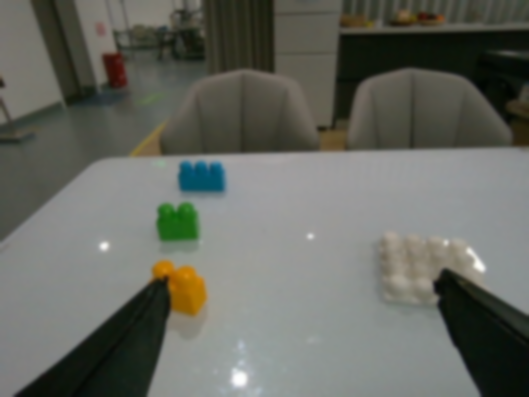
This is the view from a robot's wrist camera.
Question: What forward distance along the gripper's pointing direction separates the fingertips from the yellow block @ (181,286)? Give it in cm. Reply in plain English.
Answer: It's 21.7cm.

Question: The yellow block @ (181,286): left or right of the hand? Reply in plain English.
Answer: I'd say left.

